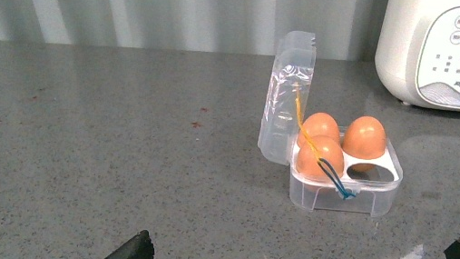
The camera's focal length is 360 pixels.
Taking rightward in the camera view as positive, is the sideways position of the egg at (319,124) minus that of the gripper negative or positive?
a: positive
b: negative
a: positive
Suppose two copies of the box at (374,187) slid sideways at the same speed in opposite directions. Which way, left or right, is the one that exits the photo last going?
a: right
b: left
b: left
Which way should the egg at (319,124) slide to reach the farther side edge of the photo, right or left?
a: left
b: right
a: left
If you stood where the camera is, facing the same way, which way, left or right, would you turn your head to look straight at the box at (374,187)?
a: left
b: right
b: right
